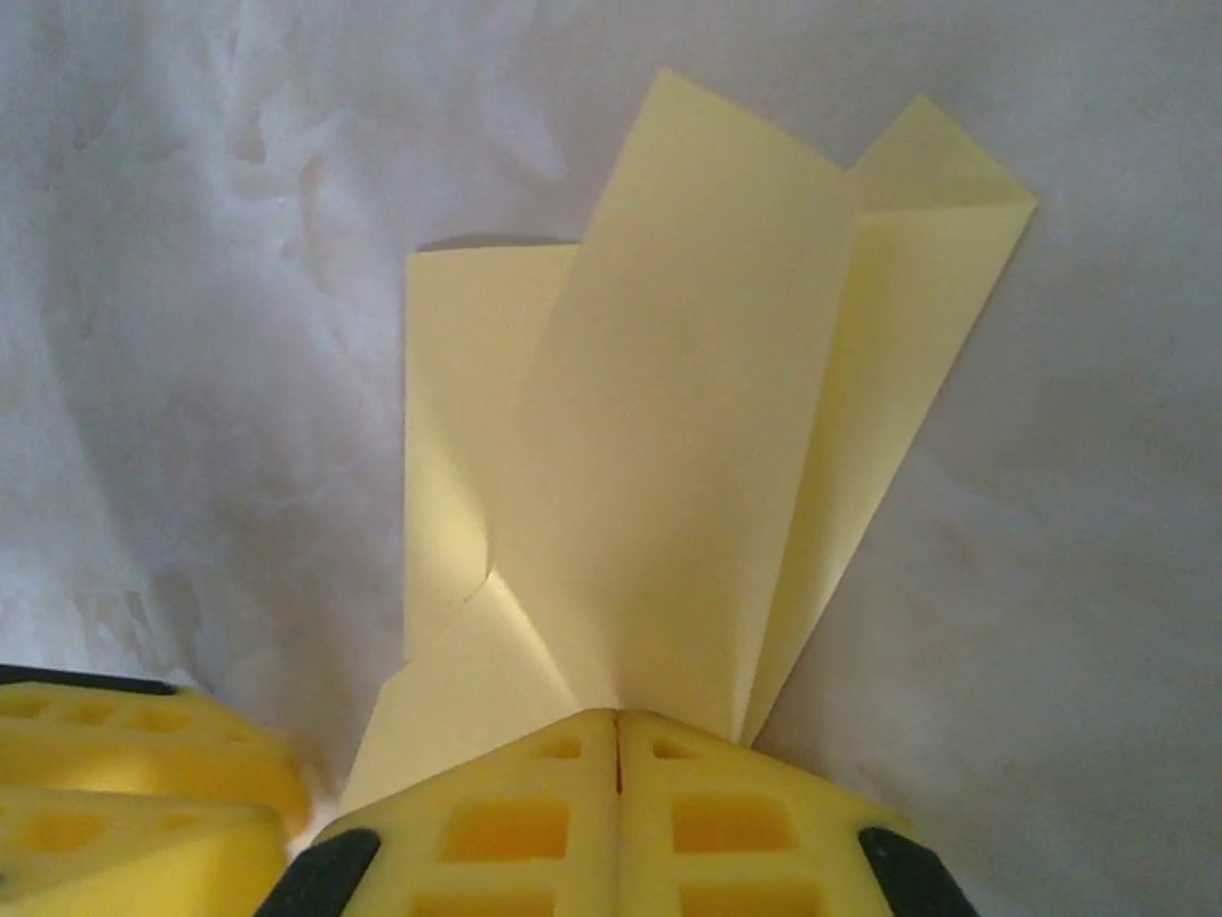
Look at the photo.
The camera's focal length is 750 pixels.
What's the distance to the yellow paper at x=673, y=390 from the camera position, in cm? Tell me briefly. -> From the viewpoint of this photo, the yellow paper at x=673, y=390 is 8.5 cm away.
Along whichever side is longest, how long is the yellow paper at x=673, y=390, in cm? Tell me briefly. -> The length of the yellow paper at x=673, y=390 is about 6.7 cm.
